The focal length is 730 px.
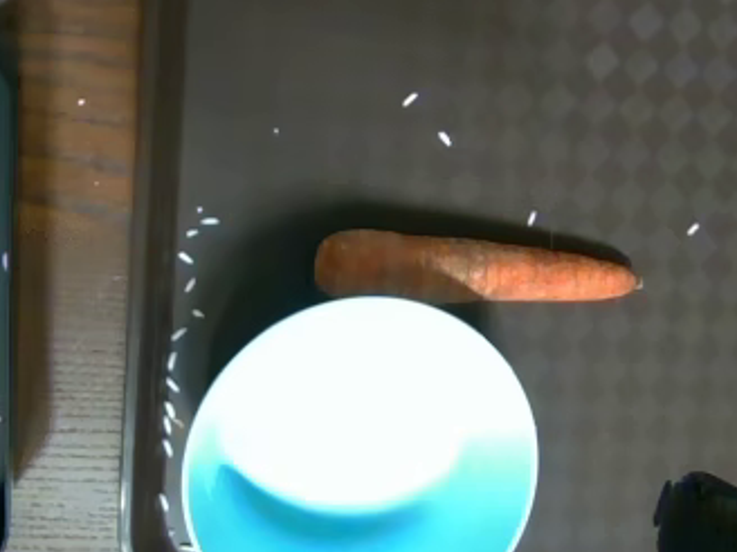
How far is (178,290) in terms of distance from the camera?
26.5cm

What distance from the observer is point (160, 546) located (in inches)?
10.75

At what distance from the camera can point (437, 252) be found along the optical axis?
0.924 ft

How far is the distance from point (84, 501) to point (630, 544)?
0.741ft

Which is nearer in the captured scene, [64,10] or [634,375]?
[64,10]

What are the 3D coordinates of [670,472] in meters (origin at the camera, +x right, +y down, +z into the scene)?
(0.128, 0.084, 0.323)

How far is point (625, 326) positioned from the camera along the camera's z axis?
1.018 ft

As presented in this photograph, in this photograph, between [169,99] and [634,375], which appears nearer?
[169,99]

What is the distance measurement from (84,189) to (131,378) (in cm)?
7.1

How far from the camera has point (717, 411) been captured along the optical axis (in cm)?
32.5

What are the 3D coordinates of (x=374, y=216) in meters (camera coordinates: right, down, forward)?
(0.001, -0.023, 0.279)

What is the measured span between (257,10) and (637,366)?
20.9cm

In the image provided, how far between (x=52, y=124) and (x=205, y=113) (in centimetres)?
5.4

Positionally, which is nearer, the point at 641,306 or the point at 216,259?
the point at 216,259

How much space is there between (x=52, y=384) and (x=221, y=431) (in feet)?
0.211

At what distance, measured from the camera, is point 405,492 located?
0.950ft

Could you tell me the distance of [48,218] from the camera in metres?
0.253

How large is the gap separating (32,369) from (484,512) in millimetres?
172

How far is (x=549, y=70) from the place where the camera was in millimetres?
290

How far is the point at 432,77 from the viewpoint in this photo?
27.9 cm

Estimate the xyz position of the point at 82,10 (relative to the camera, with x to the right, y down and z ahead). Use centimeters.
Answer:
(-10.1, -9.4, 24.7)
